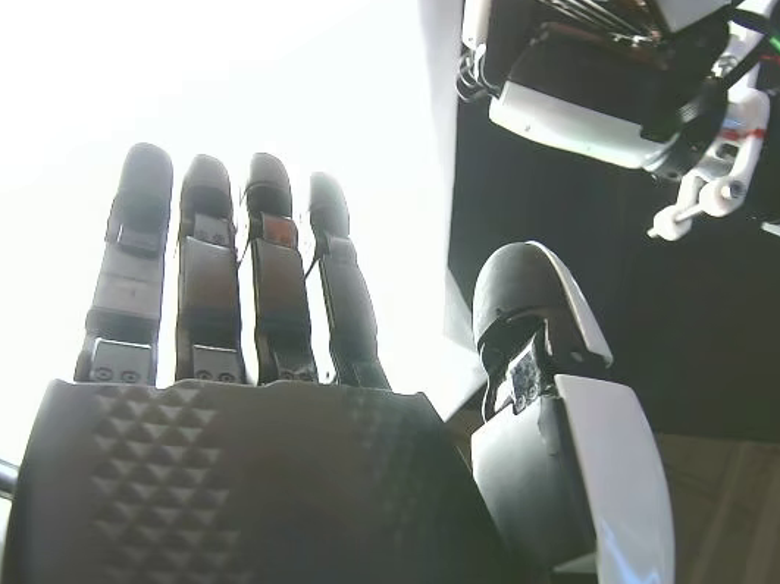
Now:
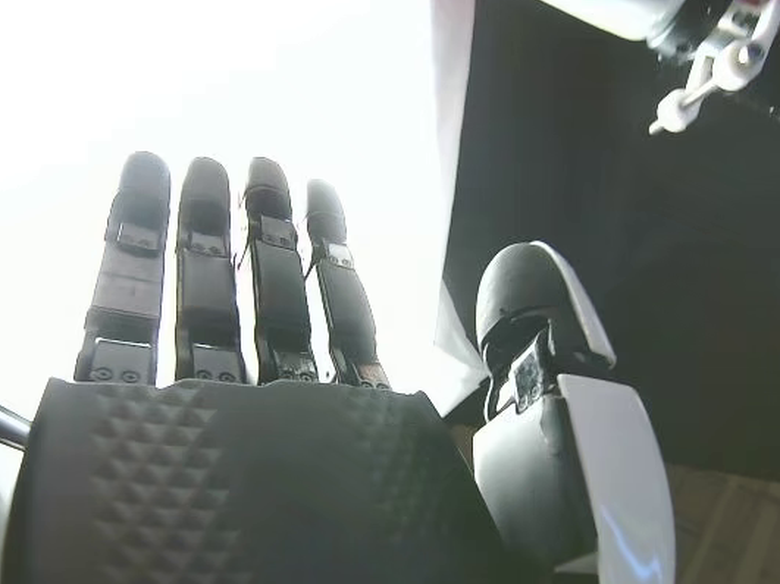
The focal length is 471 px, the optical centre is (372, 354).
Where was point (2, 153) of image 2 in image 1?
out of view
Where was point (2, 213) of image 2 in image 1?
out of view
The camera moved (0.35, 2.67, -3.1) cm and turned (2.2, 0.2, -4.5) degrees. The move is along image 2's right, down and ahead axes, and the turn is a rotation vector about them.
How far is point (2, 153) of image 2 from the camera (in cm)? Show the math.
Match in image 1: out of view, so can't triangulate
Depth ~ 31.4 cm
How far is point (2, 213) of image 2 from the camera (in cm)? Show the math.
Match in image 1: out of view, so can't triangulate
Depth ~ 33.1 cm
